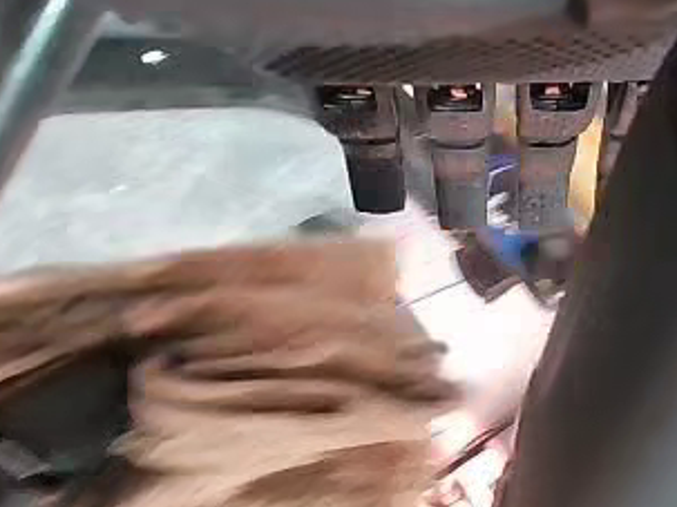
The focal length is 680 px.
**Question:** What is the true 3D distance from the spot at 561,405 to the spot at 644,206, in inches? Round it.
**Answer:** Roughly 1 inch.

**Question:** What's the depth to the spot at 421,36, in inches? Round it.
**Answer:** Roughly 3 inches.

**Question:** Is the spot at 595,48 more than 6.8 inches from where the picture was taken?
**Answer:** No.

